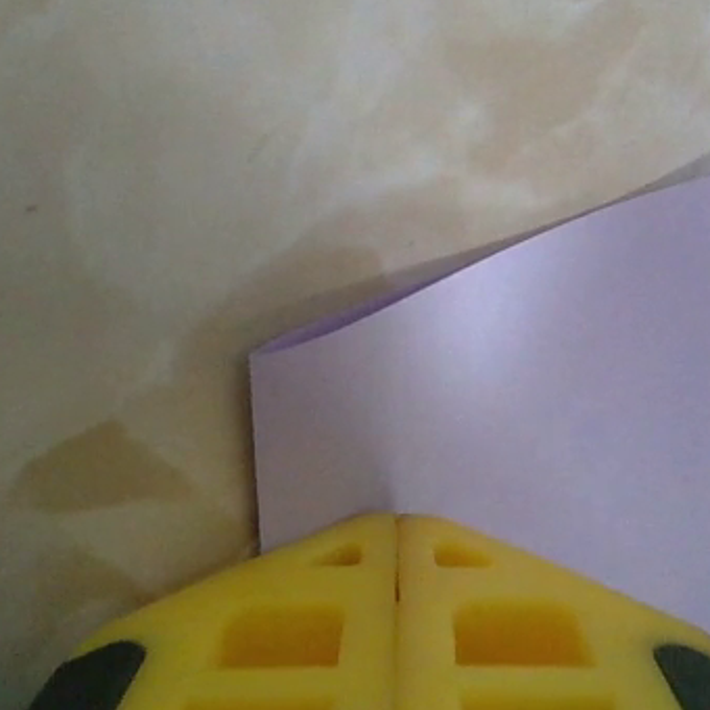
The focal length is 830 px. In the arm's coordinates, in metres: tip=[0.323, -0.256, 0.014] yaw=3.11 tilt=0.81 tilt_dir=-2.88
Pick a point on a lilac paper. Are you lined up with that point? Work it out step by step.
Lilac paper: pixel (543, 397)
Where the gripper would land if it went straight down: (387, 551)
Offset right in the image ~ 0.027 m
Offset up in the image ~ 0.012 m
Image right, in the arm's axes = (cos(yaw), sin(yaw)) = (cos(3.11), sin(3.11)) = (-1.000, 0.032)
Image up, in the arm's axes = (-sin(yaw), cos(yaw)) = (-0.032, -1.000)
Move = offset right * image right + offset up * image up = 0.027 * (-1.000, 0.032) + 0.012 * (-0.032, -1.000) = (-0.027, -0.011) m
Target = tip + move = (0.323, -0.256) + (-0.027, -0.011) = (0.296, -0.267) m
Length of the move = sqrt((-0.027)**2 + (-0.011)**2) = 0.029 m
Lined up (within 0.02 m)? 0.029 >= 0.02, so no
